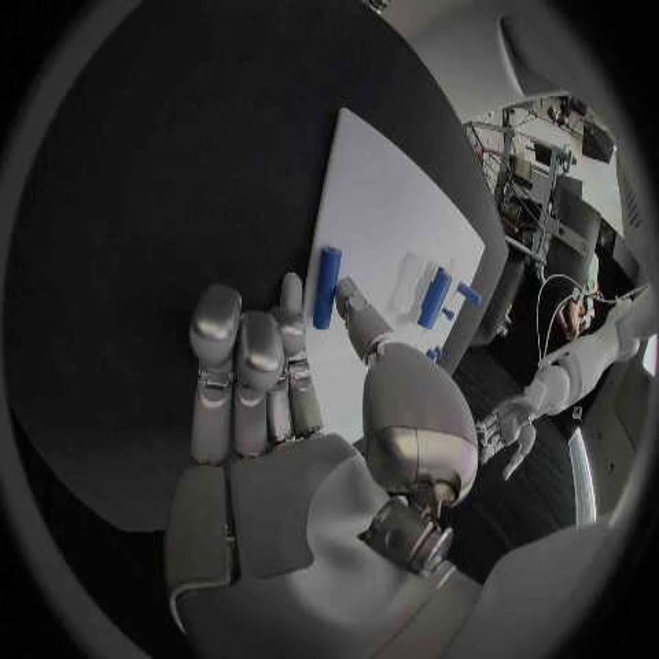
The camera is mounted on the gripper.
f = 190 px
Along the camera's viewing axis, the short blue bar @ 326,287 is 132 mm out.
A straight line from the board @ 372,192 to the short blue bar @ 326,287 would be 69 mm long.
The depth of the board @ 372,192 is 123 mm.
